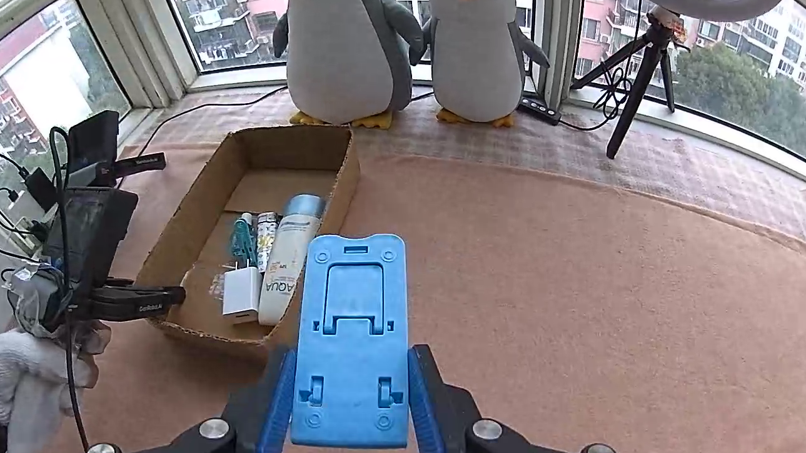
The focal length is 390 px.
Which is farther away in this picture, the blue plastic phone stand at pixel (351, 335) or the tripod at pixel (651, 60)?
=> The tripod
Determine the physical width of the blue plastic phone stand at pixel (351, 335). A rough figure will do. Say it as you would aloud.
=> Three centimetres
